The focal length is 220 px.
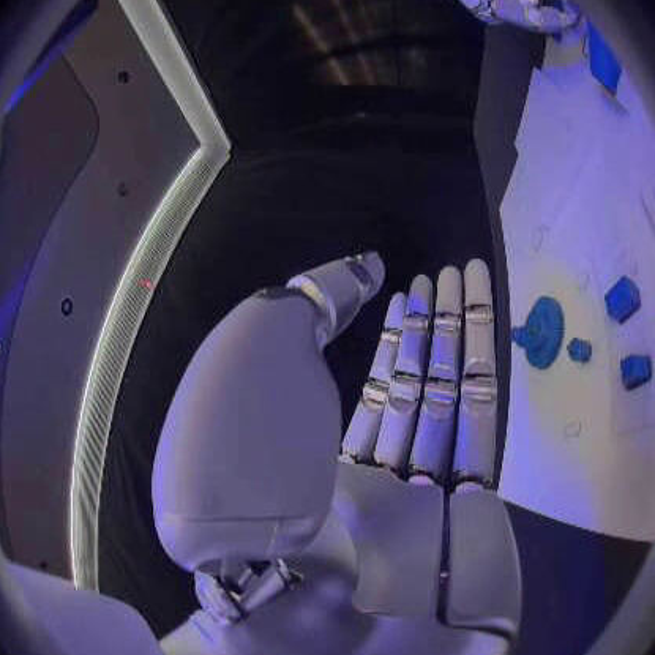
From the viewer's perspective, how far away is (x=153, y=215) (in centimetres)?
133.1

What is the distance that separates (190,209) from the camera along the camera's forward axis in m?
1.449

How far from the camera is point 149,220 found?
1.303 metres

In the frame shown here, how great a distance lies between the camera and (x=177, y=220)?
1.390 m

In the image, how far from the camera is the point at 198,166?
4.854 ft

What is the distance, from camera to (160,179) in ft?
4.273

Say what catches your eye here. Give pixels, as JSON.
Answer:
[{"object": "board", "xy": [580, 196]}]

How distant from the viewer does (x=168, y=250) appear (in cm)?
134.7

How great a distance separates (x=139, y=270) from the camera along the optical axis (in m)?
1.210
